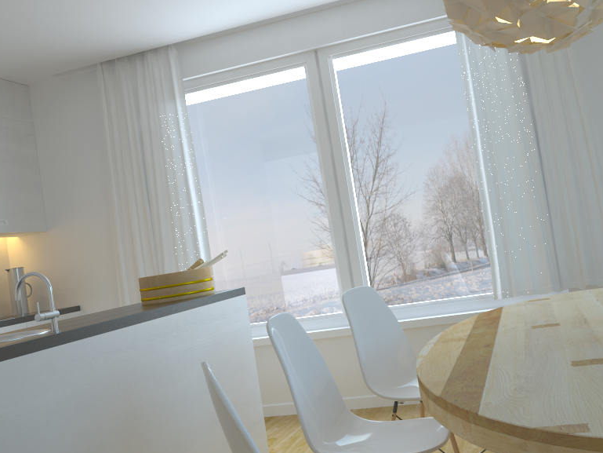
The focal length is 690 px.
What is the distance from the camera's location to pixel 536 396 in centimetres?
141

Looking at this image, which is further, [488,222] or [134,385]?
[488,222]

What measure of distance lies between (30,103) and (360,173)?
2.68 meters

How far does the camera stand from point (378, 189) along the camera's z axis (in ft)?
15.4

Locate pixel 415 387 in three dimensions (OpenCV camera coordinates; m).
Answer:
(0.48, 0.68, 2.95)

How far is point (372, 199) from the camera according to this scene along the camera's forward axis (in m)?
4.72

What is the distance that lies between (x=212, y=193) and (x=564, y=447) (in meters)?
4.12

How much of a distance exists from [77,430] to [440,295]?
111 inches

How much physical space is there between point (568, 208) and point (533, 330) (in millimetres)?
2165

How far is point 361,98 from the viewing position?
473 centimetres

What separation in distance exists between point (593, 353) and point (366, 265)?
9.92 feet

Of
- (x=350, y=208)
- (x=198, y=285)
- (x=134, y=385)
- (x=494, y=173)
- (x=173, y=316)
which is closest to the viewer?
(x=134, y=385)

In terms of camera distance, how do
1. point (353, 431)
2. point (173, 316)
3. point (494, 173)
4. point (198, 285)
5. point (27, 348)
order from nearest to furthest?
1. point (27, 348)
2. point (353, 431)
3. point (173, 316)
4. point (198, 285)
5. point (494, 173)

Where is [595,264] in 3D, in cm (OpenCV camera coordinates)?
(176, 22, 412)

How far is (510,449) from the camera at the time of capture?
4.15 ft

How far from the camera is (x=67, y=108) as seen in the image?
5.35m

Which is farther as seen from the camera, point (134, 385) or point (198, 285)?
point (198, 285)

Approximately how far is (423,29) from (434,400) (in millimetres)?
3466

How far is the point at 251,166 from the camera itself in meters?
4.99

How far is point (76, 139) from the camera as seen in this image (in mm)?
5327

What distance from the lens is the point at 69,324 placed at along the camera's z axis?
274cm

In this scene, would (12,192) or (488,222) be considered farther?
(12,192)

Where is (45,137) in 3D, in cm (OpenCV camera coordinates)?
(-198, -69, 541)
